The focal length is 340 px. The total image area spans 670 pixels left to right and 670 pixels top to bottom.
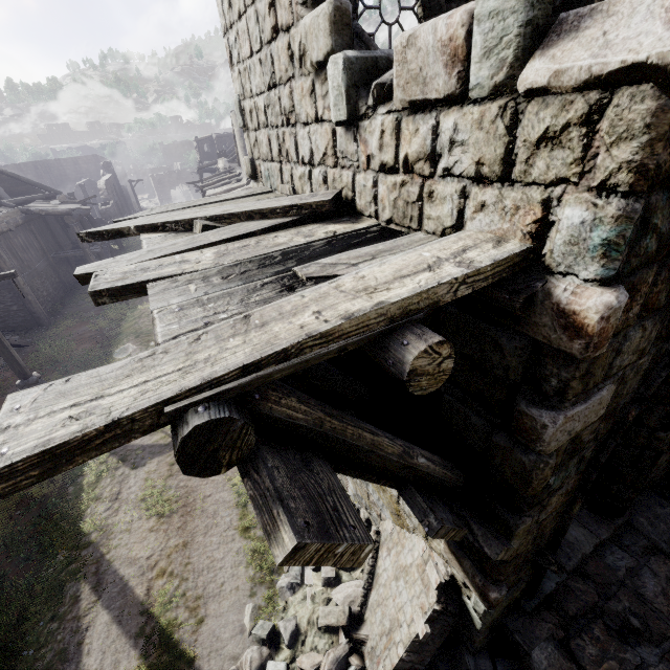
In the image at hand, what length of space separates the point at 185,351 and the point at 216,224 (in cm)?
236

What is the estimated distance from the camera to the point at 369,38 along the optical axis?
9.78 feet

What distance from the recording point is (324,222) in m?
3.25

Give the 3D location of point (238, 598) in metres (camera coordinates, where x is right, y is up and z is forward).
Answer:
(-1.67, -4.55, 5.79)

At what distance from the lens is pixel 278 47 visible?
12.2 feet

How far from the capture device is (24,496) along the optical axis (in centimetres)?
860

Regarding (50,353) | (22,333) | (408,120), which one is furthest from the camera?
(22,333)

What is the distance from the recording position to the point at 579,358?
183 cm

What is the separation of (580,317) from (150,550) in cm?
842

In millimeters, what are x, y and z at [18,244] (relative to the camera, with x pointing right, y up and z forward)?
(-17104, 4891, 18094)

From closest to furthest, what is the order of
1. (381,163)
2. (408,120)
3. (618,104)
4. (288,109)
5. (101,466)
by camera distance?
(618,104) < (408,120) < (381,163) < (288,109) < (101,466)

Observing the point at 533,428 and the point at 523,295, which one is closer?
the point at 523,295

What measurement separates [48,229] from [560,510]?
2948 centimetres

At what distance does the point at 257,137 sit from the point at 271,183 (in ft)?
2.39

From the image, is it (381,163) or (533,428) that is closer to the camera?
(533,428)

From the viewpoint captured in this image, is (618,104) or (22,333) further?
(22,333)

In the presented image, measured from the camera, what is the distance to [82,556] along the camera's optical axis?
271 inches

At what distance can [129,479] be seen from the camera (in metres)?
8.48

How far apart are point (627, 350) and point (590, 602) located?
431cm

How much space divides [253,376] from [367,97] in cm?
264

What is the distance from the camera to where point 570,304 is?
1.77 m

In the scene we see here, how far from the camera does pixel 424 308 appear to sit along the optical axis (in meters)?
1.68

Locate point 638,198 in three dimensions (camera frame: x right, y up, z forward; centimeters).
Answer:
(133, 60, 147)
